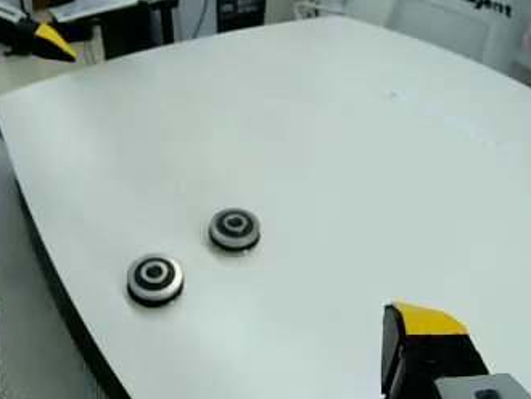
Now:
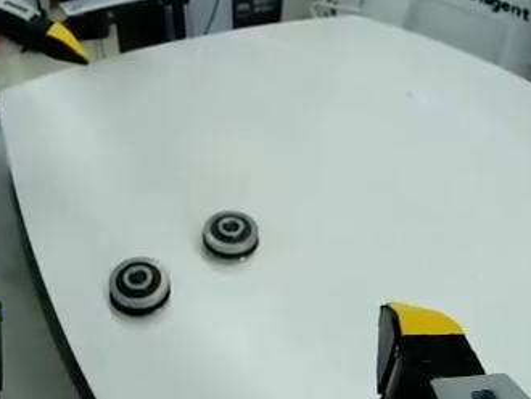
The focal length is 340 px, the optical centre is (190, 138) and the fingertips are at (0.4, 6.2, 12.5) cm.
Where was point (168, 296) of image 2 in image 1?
[181, 288]
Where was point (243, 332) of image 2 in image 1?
[253, 319]
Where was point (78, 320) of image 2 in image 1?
[96, 313]
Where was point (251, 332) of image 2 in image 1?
[260, 319]
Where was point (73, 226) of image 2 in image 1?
[82, 224]
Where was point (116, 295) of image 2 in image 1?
[134, 288]
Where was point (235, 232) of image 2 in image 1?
[239, 228]
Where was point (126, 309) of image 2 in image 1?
[143, 301]
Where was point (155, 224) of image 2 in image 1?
[158, 222]
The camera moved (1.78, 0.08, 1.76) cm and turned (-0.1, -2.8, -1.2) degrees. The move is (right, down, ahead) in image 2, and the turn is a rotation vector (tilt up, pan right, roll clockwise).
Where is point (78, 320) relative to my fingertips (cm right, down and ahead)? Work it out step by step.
Same point in image 1: (96, 313)
Lens distortion: too large to triangulate
Depth ≈ 19.9 cm
Right of the camera ≈ -7.7 cm
Down from the camera ≈ 12.5 cm
Offset = (right, down, depth) − fingertips = (-7.7, 12.5, 19.9) − (0.4, 6.2, 12.5) = (-8.1, 6.3, 7.4) cm
Would closing now pinch that exact spot? no
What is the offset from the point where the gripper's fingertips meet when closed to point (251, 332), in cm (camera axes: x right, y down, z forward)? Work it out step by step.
Same point in image 1: (260, 319)
Lens distortion: significant, but it mostly cancels in the depth
Without the rotation = (260, 319) rotated by (0.1, 2.8, 1.2) degrees = (274, 322)
Shift in x = 274 − 251 = 23 px
Pixels from centre = 274 − 190 = 84 px
Depth = (focal length × move right − pixels from centre × move ahead) ÷ shift = (340 × 1.78 − 84 × 1.76) ÷ 23 = (605.2 − 147.84) ÷ 23 = 457.36 ÷ 23 = 19.9 cm
Right of the camera ≈ 4.1 cm
Down from the camera ≈ 13.0 cm
Offset = (right, down, depth) − fingertips = (4.1, 13.0, 19.9) − (0.4, 6.2, 12.5) = (3.7, 6.8, 7.4) cm
Would closing now pinch that exact spot? no
